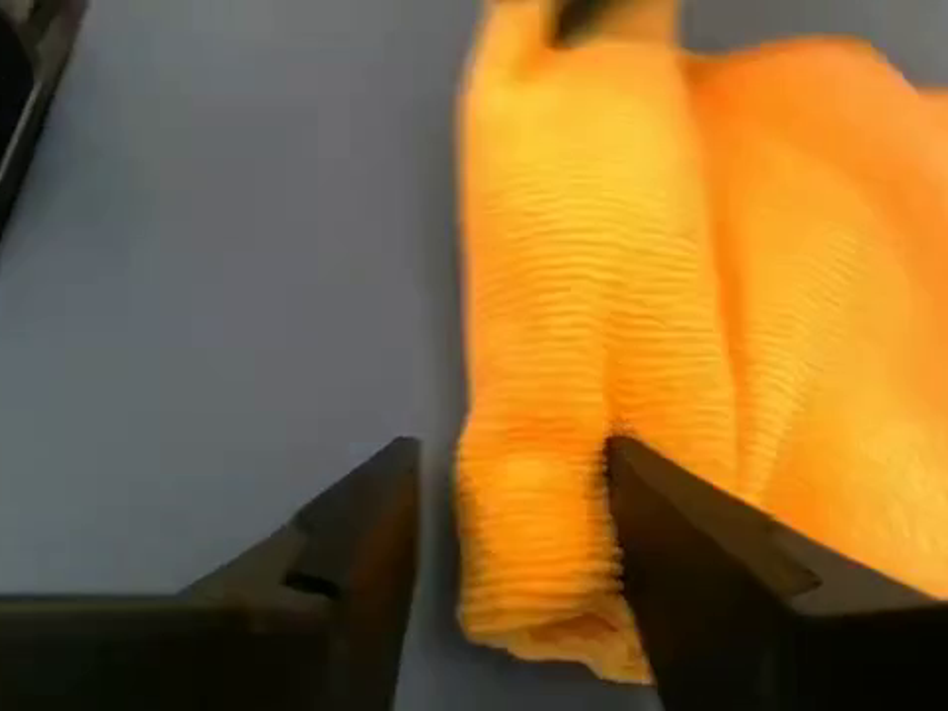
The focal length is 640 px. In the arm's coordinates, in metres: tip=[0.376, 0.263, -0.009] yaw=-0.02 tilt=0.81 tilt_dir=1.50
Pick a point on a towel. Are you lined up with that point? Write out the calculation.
Towel: pixel (771, 228)
Where the gripper would land, going straight down: (510, 467)
Gap right in the picture ~ 0.049 m
Gap up in the picture ~ 0.044 m
Picture right, in the arm's axes = (cos(yaw), sin(yaw)) = (cos(-0.02), sin(-0.02)) = (1.000, -0.020)
Picture up, in the arm's axes = (-sin(yaw), cos(yaw)) = (0.020, 1.000)
Move = gap right * picture right + gap up * picture up = 0.049 * (1.000, -0.020) + 0.044 * (0.020, 1.000) = (0.050, 0.043) m
New position = tip + move = (0.376, 0.263) + (0.050, 0.043) = (0.426, 0.306) m
Distance to move = sqrt(0.050**2 + 0.043**2) = 0.066 m
Lined up (within 0.02 m)? 0.066 >= 0.02, so no
